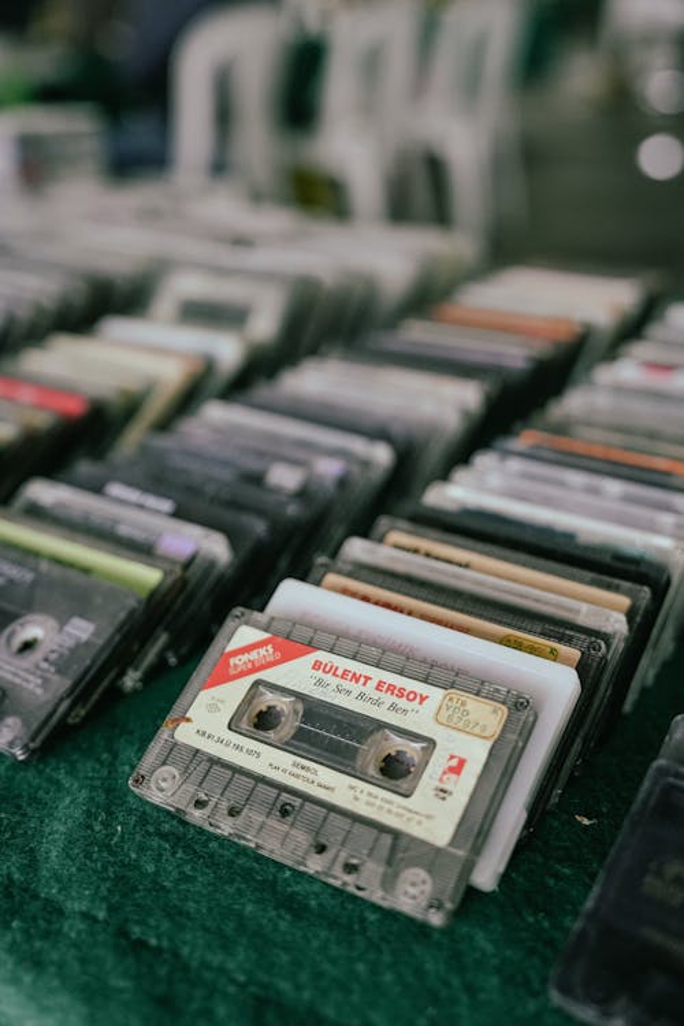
Guess the length of the yellow sticker at pixel <472, 714>. I need it in cm. Leave out the unit.
Answer: 1.9
How much does the cassette label at pixel <346, 732> measure along its longest side? I need it in cm. Leave out the unit.
Answer: 8.6
